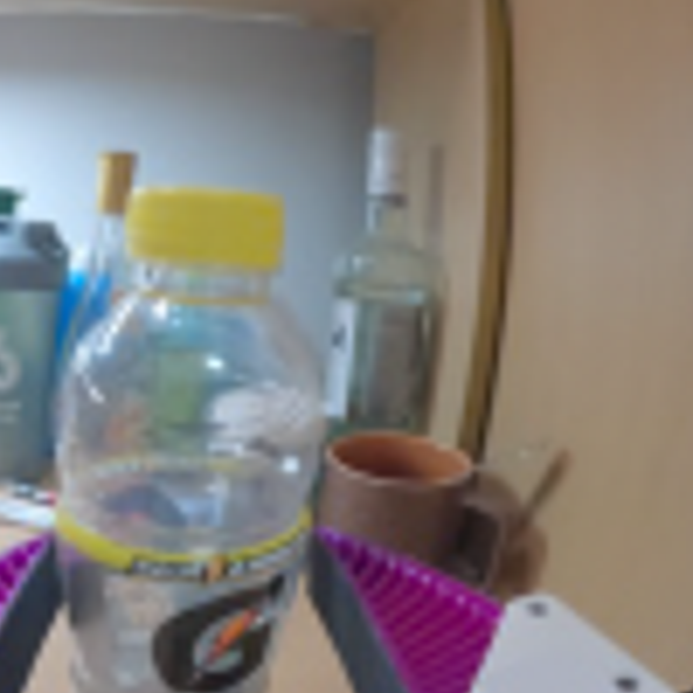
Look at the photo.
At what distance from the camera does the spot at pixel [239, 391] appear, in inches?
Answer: roughly 5.0 inches
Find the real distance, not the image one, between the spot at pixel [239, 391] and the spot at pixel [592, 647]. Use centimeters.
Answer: roughly 8.9 centimeters
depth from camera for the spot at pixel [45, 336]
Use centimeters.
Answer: roughly 43.8 centimeters
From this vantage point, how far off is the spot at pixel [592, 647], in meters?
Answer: roughly 0.090 meters
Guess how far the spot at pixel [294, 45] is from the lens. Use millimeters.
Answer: roughly 712 millimeters
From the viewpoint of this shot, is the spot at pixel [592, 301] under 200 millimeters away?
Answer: no
